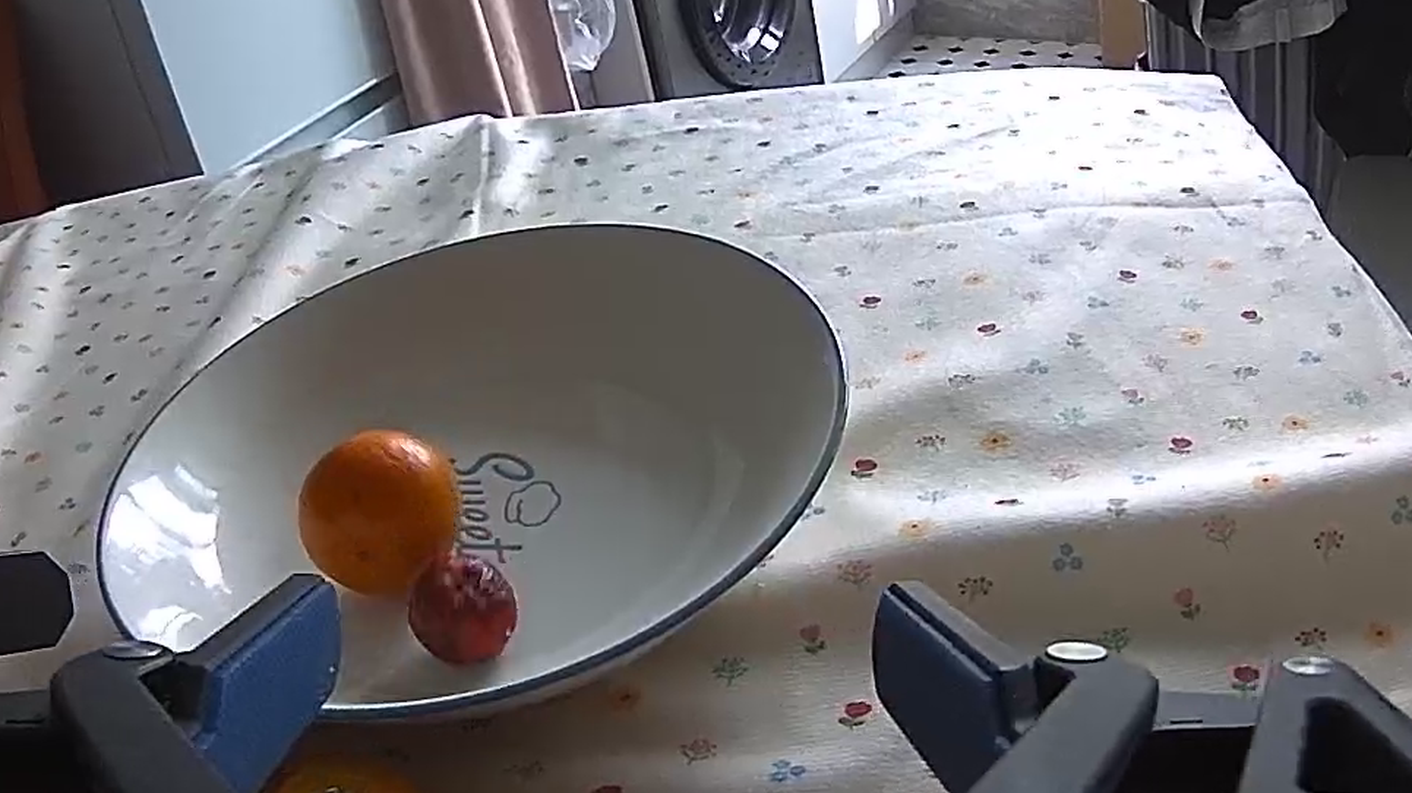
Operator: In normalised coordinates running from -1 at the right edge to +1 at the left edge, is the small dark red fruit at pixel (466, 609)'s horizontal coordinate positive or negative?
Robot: positive
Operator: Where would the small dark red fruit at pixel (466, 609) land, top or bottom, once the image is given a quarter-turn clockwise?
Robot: top
